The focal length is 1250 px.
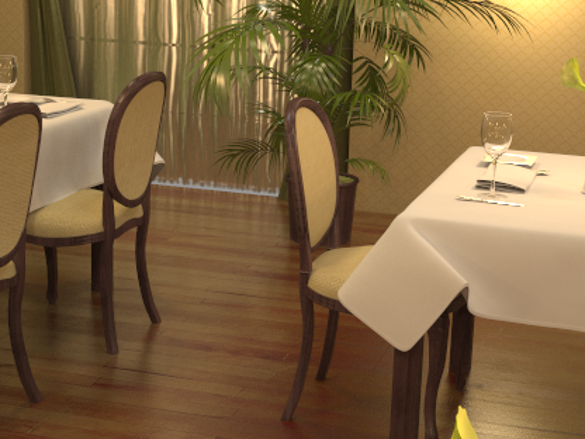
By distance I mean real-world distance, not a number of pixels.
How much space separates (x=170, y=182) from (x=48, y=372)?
297 cm

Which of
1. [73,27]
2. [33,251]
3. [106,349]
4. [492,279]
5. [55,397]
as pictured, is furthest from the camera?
[73,27]

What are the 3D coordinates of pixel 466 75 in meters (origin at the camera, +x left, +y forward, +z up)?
(-0.87, 6.19, 0.72)

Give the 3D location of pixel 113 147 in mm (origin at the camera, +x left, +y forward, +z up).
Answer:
(589, 4119, 239)

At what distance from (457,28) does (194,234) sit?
1.65 meters

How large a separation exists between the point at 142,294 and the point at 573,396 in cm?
159

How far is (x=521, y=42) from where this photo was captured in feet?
19.9

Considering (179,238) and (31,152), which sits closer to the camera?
(31,152)

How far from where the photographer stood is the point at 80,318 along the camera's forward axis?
465 centimetres

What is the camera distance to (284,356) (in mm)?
4322

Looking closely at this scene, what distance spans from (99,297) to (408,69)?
7.17 feet

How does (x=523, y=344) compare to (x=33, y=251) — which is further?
(x=33, y=251)

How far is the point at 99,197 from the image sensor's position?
4.40 meters

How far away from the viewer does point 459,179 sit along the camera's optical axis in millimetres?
3628

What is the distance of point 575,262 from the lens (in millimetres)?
3039

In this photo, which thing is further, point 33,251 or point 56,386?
point 33,251

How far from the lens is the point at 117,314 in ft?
15.5

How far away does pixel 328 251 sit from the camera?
12.7 ft

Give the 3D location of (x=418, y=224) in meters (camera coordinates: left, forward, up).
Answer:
(-0.32, 3.15, -0.01)

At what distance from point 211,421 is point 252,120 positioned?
3.22m

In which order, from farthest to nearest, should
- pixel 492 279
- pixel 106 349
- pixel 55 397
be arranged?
pixel 106 349, pixel 55 397, pixel 492 279

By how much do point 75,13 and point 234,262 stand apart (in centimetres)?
221

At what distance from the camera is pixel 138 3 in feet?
22.4
